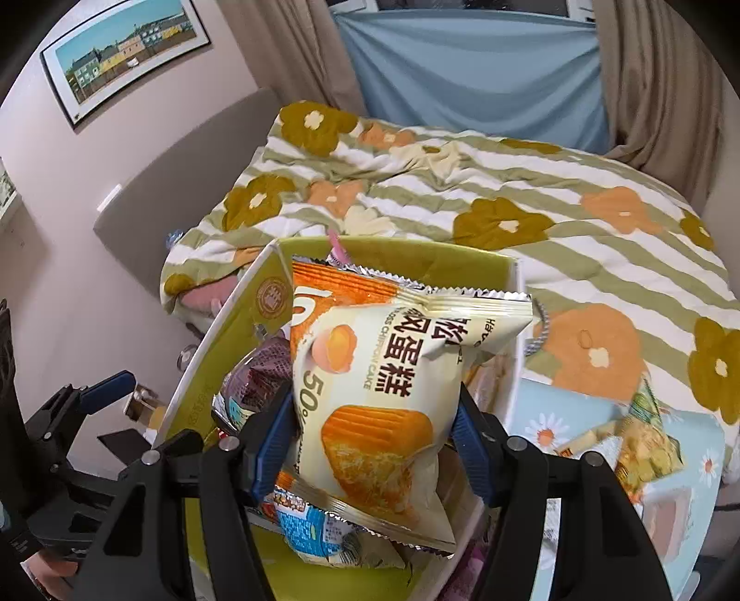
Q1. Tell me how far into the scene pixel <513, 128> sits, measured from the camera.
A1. ~97.7 centimetres

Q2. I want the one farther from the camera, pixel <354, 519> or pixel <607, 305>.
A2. Pixel <607, 305>

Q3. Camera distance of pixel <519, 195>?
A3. ~66.0 centimetres

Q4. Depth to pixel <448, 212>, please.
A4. ~68.0 centimetres

